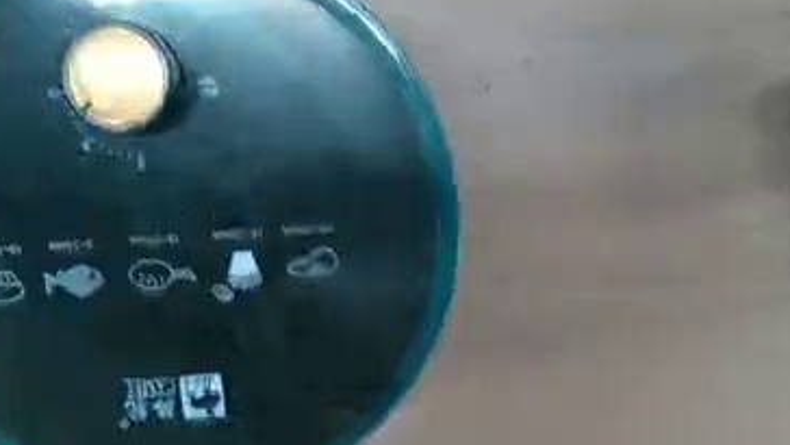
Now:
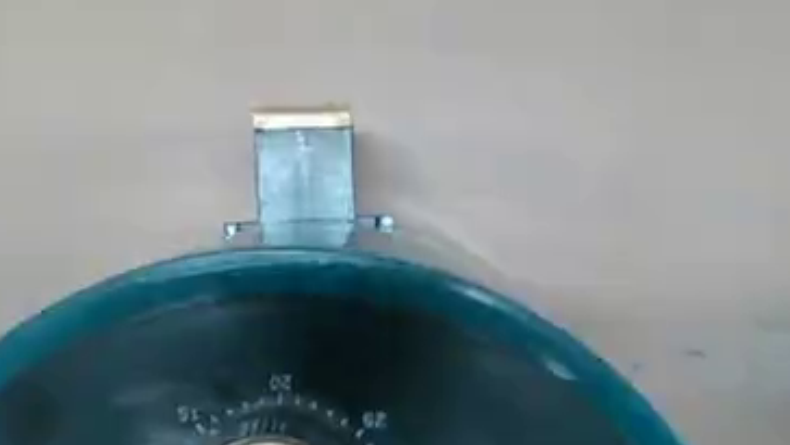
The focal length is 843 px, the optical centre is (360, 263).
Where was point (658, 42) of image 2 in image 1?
out of view
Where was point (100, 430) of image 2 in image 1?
[17, 47]
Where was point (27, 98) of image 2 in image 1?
out of view
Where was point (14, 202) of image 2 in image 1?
out of view
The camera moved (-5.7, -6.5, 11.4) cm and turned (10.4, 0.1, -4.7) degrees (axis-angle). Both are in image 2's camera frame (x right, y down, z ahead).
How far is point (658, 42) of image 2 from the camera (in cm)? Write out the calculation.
In image 1: out of view, so can't triangulate
Estimated depth ≈ 42.0 cm
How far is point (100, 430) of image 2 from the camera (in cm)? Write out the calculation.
In image 1: (17, 47)
Lens distortion: small
With the camera's turn undone = (17, 47) rotated by (-10.4, -0.1, 4.7) degrees = (38, 178)
Shift in y = 178 − 430 = -252 px
Pixels from centre = 178 − 263 = -85 px
Depth = (focal length × move down − pixels from centre × move ahead) ÷ shift = (843 × (-6.5) − (-85) × 11.4) ÷ (-252) = (-5479.5 − (-969)) ÷ (-252) = -4510.5 ÷ (-252) = 17.9 cm
